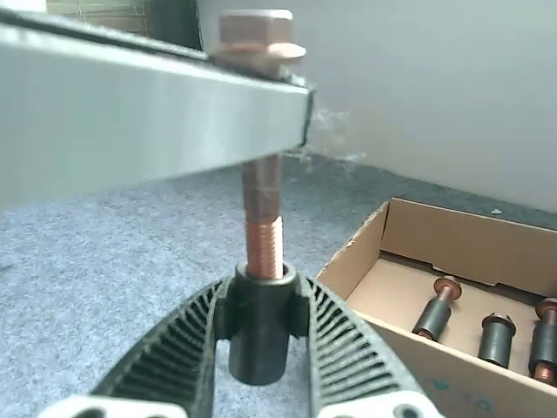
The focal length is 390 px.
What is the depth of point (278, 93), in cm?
8.5
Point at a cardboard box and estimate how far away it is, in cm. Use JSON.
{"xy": [411, 243], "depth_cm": 35.1}
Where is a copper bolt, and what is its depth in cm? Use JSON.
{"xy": [256, 37], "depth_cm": 8.6}
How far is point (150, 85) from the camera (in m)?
0.056
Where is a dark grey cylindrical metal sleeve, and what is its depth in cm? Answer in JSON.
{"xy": [259, 300], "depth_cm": 11.1}
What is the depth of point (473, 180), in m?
0.471
